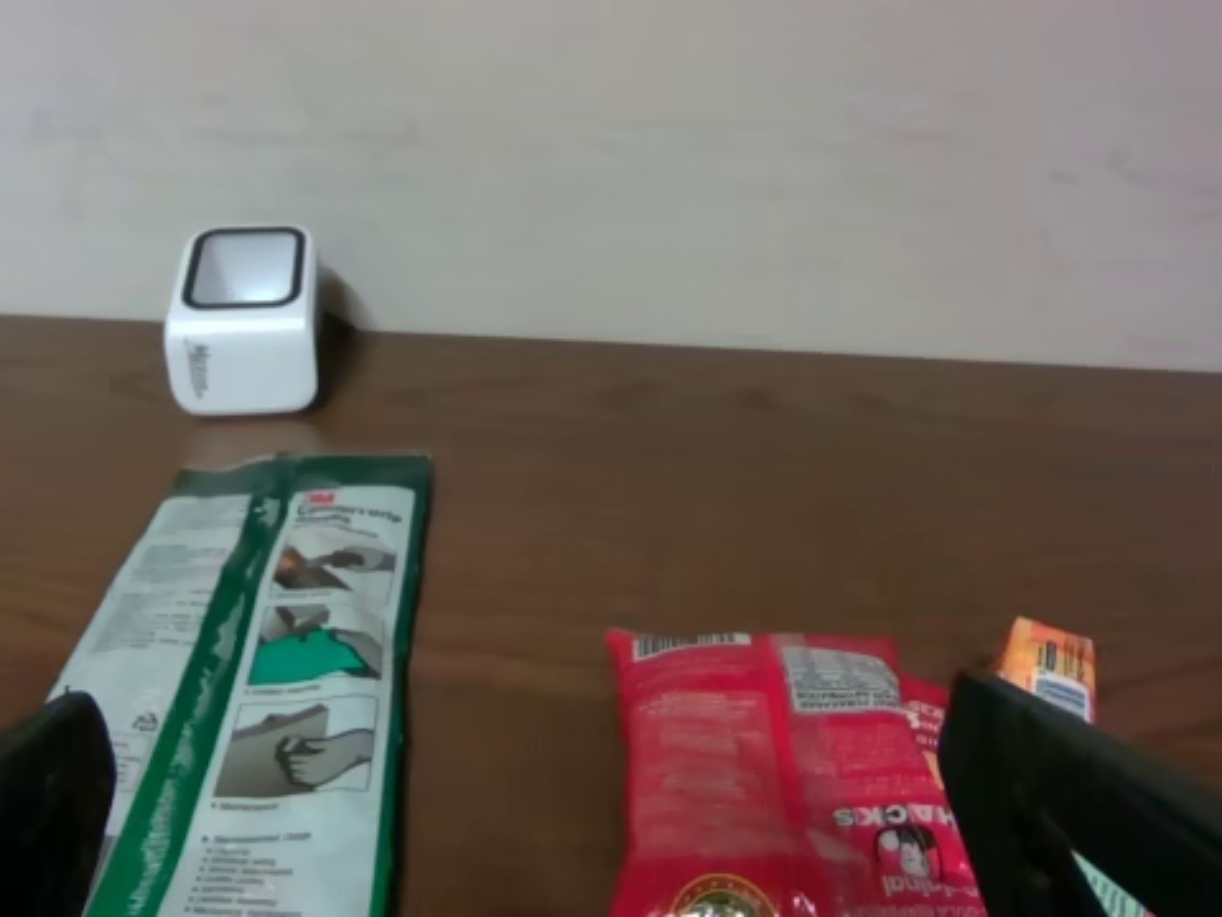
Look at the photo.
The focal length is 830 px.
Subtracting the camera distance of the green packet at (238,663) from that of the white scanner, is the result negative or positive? positive
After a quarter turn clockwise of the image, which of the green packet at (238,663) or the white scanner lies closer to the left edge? the green packet
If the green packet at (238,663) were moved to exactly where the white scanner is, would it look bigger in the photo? no
